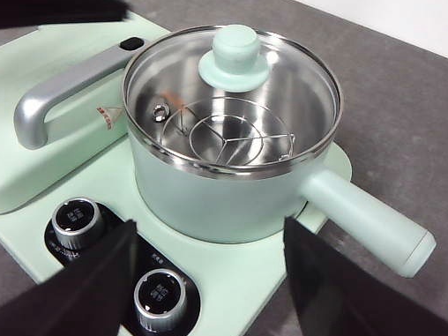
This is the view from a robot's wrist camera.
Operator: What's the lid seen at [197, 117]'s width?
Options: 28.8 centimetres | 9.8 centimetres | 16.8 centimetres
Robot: 9.8 centimetres
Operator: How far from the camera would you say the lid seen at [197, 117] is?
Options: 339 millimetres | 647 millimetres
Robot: 339 millimetres
